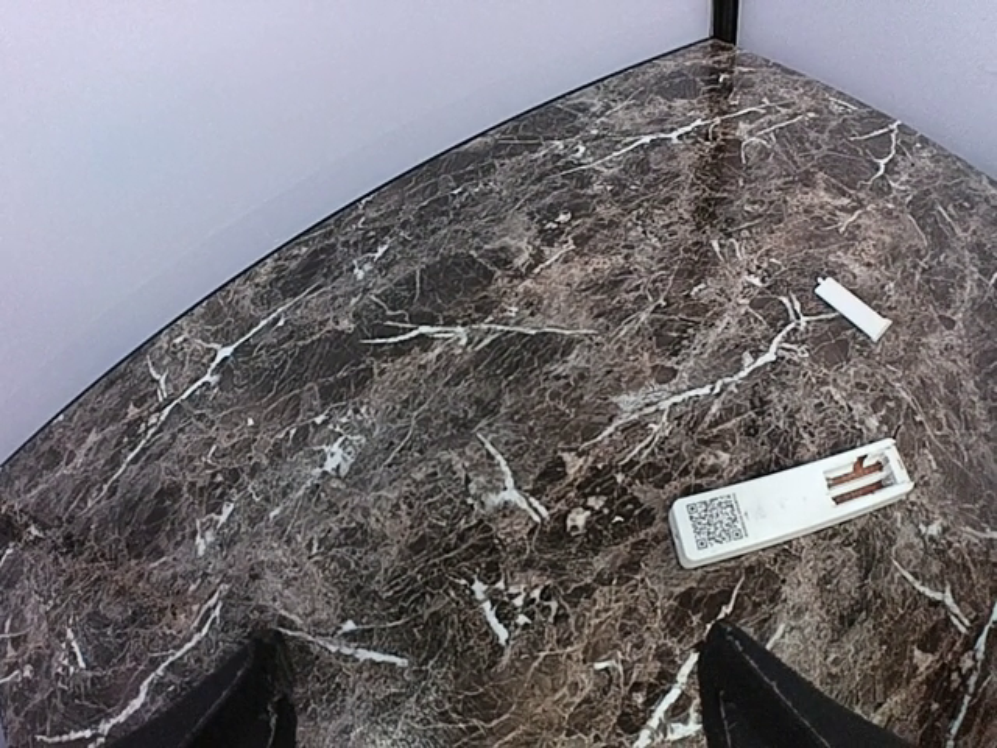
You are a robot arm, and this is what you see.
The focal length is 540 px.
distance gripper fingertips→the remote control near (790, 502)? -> 223 mm.
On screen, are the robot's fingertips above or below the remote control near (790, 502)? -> Below.
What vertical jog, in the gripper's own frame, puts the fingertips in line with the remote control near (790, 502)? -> 75 mm down.
